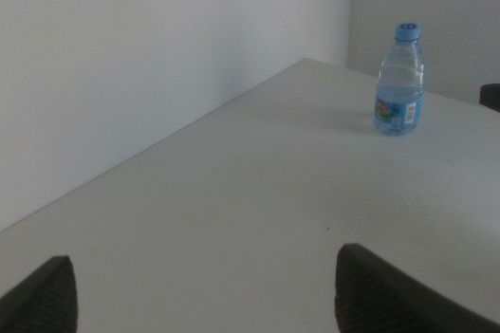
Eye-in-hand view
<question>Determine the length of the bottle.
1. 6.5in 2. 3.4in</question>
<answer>1</answer>
